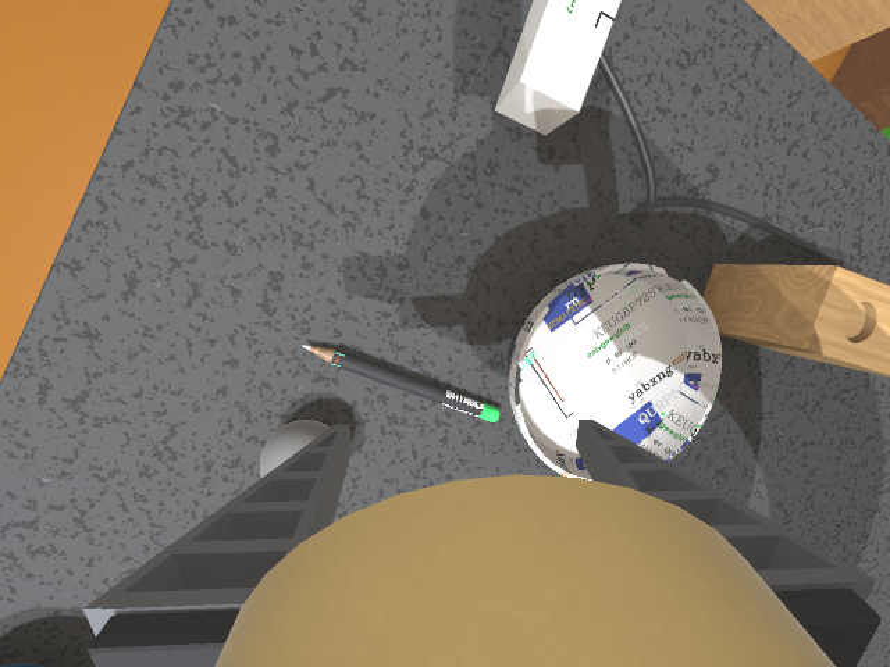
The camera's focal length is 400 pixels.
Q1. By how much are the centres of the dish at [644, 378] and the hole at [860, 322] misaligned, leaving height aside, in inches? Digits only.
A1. 4.0

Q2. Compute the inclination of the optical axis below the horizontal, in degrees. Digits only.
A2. 75

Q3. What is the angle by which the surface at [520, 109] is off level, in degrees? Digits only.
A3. 90

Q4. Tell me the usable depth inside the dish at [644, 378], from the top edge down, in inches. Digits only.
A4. 0.7

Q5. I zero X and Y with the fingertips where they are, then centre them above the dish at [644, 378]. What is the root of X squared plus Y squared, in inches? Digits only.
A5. 4.3

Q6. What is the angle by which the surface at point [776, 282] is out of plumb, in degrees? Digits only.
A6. 0

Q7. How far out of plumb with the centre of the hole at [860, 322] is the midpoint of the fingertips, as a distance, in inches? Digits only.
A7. 8.0

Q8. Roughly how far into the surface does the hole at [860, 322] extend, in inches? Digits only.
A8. 0.2

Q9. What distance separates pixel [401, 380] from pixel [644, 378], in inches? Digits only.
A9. 5.9

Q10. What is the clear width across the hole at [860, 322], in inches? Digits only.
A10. 0.8

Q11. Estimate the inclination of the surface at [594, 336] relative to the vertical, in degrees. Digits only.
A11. 90

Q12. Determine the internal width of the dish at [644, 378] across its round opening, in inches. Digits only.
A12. 4.8

